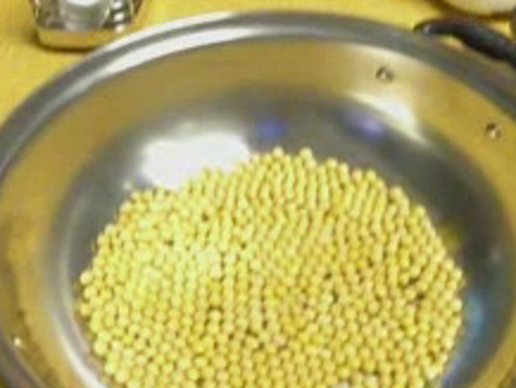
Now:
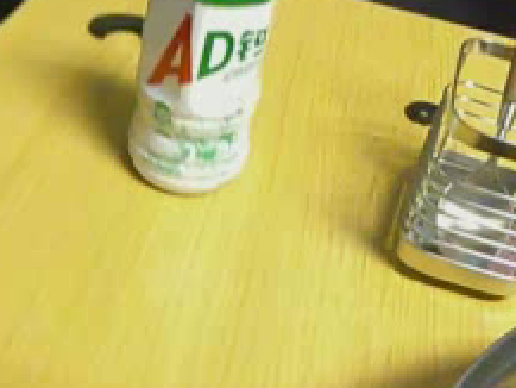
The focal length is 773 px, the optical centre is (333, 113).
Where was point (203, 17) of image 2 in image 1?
out of view
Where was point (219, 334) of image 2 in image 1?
out of view
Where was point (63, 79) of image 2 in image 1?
out of view
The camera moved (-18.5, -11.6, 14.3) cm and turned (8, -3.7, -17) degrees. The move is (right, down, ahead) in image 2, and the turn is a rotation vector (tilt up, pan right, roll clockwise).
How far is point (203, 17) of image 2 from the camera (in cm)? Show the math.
In image 1: out of view, so can't triangulate
Depth by eye ~ 32.9 cm
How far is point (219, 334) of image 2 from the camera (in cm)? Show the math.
In image 1: out of view, so can't triangulate
Depth by eye ~ 31.3 cm
